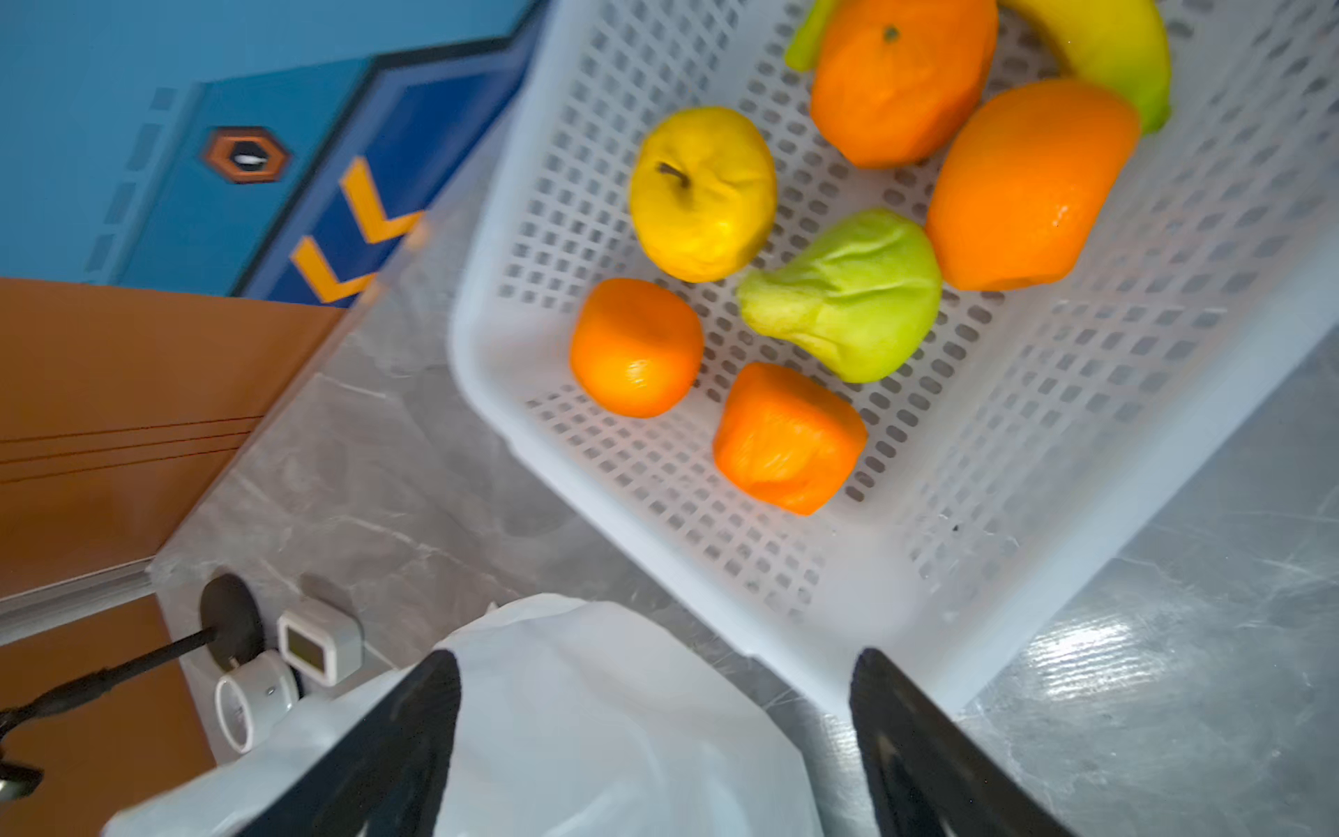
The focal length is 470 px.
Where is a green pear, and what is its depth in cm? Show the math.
Pixel: (848, 297)
Edge pixels: (814, 241), (890, 375)
Size in the image = √((890 - 814)² + (375 - 241)²) = 154 px
Physical size ≈ 6.5 cm
Distance from the camera = focal length · physical size / size in the image = 470 · 6.5 / 154 = 19.8 cm
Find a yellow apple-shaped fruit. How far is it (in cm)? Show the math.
Pixel: (699, 192)
Edge pixels: (629, 195), (776, 195)
Size in the image = 776 - 629 = 147 px
Physical size ≈ 7.1 cm
Distance from the camera = focal length · physical size / size in the image = 470 · 7.1 / 147 = 22.7 cm
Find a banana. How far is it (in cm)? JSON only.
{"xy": [1109, 44], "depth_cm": 18.4}
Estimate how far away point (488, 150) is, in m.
0.363
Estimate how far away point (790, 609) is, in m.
0.198
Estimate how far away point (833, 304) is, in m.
0.199
